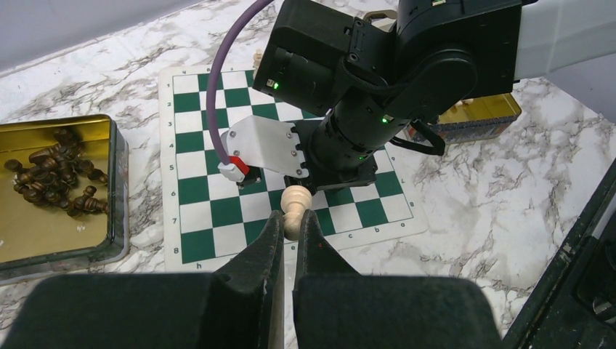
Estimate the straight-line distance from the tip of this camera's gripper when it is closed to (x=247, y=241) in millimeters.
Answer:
249

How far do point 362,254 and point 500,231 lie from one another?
0.674ft

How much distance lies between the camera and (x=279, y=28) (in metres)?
0.20

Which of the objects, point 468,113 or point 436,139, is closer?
point 436,139

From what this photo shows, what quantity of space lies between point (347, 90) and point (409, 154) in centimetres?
28.6

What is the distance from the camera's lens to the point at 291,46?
0.21 m

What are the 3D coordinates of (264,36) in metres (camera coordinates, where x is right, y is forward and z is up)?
(-0.083, 0.561, 0.253)

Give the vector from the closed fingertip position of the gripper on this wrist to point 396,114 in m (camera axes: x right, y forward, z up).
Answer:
(0.067, 0.068, 0.063)

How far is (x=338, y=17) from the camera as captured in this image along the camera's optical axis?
0.712 feet

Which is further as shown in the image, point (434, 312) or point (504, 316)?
point (504, 316)

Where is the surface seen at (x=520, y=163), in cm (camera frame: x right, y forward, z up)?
(33.5, 49.9, 2.3)

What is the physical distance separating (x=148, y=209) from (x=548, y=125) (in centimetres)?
65.5

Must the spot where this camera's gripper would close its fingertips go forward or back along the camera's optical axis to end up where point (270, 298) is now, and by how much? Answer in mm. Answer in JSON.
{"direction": "back", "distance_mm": 96}

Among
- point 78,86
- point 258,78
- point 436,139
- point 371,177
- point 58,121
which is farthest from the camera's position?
point 78,86

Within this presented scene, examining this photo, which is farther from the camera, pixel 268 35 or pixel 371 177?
pixel 268 35

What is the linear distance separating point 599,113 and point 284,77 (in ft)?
2.21

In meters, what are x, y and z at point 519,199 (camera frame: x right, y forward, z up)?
(0.312, 0.465, -0.032)

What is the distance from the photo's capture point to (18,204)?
1.190ft

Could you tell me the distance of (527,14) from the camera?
154 mm

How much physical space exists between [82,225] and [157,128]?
156mm

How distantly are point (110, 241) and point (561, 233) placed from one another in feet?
1.90

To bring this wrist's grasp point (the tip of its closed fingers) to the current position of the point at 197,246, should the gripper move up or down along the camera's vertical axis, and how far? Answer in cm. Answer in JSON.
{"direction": "down", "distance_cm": 6.1}

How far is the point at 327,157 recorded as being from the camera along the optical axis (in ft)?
0.98

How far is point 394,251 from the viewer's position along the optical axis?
1.317ft

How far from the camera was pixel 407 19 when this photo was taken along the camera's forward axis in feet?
0.61

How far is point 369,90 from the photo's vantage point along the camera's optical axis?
20.9cm

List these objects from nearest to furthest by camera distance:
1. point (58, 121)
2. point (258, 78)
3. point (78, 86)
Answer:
point (258, 78)
point (58, 121)
point (78, 86)
